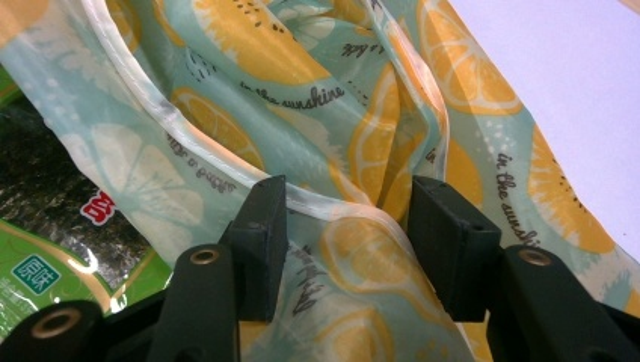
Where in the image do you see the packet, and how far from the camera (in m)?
(46, 227), 0.106 m

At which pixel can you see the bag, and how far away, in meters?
(363, 151), 0.094 meters

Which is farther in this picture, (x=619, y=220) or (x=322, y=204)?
(x=619, y=220)

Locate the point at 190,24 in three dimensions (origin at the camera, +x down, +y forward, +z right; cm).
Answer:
(-4.2, 8.9, -3.5)

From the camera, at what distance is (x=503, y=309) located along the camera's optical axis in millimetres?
63

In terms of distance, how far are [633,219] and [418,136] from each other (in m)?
0.117

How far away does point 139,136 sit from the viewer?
0.292ft

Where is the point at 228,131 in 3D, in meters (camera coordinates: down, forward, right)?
(-0.014, 0.094, -0.026)

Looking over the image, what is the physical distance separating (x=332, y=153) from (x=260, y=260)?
0.133 ft

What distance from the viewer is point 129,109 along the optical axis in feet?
0.295

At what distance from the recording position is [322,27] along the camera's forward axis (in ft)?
0.378

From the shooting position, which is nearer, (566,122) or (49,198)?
(49,198)

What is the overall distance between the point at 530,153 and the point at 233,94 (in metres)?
0.087

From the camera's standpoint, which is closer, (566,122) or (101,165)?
(101,165)

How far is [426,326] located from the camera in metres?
0.076

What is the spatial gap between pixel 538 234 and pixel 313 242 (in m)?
0.062

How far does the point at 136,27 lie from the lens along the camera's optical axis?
94 mm

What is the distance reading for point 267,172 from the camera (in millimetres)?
95

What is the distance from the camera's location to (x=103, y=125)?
88mm
